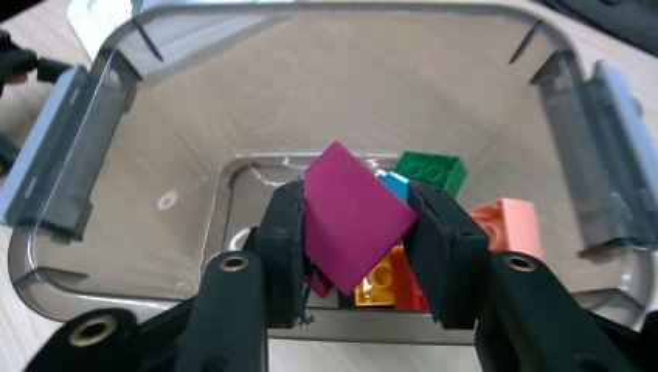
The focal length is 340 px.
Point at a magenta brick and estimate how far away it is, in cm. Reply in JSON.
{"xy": [353, 220], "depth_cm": 9.2}
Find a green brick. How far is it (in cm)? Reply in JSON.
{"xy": [432, 169], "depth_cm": 24.8}
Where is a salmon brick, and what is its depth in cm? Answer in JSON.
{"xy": [508, 225], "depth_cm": 15.3}
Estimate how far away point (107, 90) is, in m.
0.17
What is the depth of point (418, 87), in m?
0.22
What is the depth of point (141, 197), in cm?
20.4
